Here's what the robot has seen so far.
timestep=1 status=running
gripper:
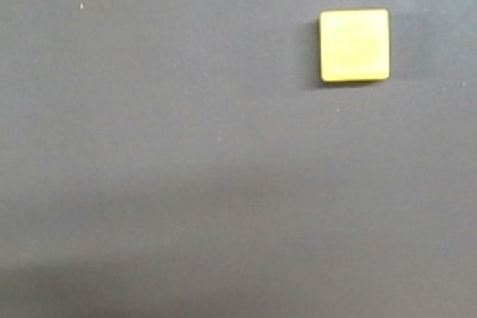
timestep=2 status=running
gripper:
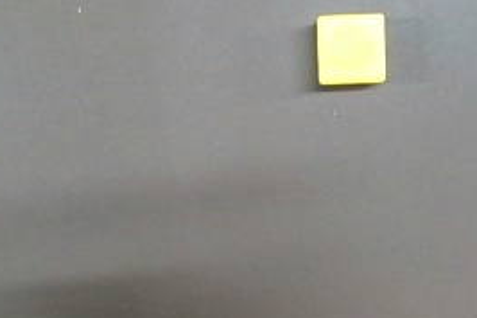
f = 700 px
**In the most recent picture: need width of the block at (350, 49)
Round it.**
about 5 cm

